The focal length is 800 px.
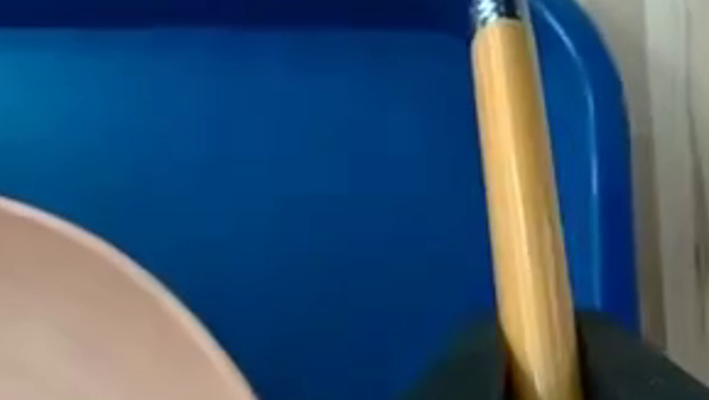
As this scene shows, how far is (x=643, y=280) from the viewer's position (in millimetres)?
194

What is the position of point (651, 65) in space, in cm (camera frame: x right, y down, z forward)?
(8.7, -4.0, 22.4)

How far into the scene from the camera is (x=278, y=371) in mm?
202

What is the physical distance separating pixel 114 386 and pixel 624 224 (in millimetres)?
126

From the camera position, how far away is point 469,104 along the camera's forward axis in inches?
8.99

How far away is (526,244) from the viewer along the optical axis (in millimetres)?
99

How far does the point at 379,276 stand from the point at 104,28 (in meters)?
0.128

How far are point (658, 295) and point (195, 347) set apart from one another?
111mm

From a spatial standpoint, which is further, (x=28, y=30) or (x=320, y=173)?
(x=28, y=30)

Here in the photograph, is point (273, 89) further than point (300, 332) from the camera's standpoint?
Yes

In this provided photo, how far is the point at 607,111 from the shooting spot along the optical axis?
18.5cm

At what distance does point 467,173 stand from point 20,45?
151 mm

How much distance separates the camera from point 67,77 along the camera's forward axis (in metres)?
0.260

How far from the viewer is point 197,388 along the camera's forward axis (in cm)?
17.8

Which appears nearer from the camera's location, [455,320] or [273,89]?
[455,320]

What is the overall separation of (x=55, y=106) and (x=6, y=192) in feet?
0.099

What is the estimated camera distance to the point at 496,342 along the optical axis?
90 mm

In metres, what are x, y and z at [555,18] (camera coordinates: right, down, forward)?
(0.053, -0.047, 0.203)

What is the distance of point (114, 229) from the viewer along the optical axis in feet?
0.756

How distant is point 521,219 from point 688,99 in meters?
0.140

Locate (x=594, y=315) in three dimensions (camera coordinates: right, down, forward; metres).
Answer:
(0.031, 0.015, 0.099)
